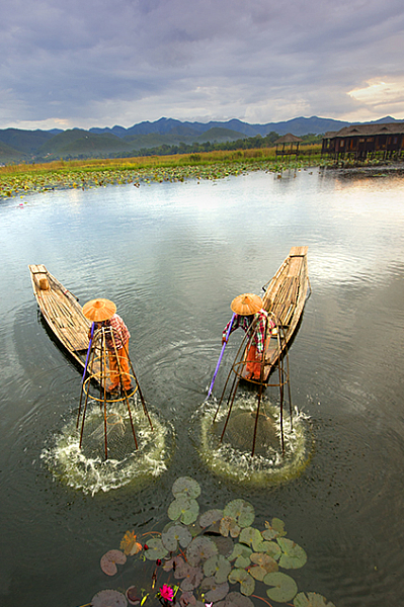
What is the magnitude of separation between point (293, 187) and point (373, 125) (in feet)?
132

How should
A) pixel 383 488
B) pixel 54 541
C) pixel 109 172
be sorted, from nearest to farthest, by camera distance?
pixel 54 541, pixel 383 488, pixel 109 172

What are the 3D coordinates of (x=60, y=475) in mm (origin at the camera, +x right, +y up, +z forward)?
(-3108, -3803, 7009)

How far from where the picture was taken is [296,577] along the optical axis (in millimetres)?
5422

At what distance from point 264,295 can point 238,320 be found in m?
6.23

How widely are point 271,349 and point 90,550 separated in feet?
23.3

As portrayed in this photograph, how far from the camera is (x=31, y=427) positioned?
825 cm

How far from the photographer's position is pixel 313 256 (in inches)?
835

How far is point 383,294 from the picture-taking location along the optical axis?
16033 mm

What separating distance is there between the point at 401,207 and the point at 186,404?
98.3ft

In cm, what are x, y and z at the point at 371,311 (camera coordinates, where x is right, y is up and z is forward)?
(643, -49, 1458)

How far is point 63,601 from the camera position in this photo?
4.88 m

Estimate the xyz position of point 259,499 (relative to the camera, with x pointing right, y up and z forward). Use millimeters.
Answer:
(1137, -3943, 6702)

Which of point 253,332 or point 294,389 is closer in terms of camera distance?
point 253,332

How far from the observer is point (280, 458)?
7.65 meters

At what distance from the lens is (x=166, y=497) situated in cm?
662

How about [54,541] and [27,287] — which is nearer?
[54,541]

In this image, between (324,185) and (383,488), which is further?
(324,185)

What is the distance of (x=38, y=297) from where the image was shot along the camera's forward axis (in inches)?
547

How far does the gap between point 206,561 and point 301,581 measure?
1567 mm

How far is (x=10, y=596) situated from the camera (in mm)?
4933

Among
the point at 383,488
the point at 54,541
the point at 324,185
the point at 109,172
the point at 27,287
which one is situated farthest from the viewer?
the point at 109,172

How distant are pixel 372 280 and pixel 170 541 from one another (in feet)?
50.0
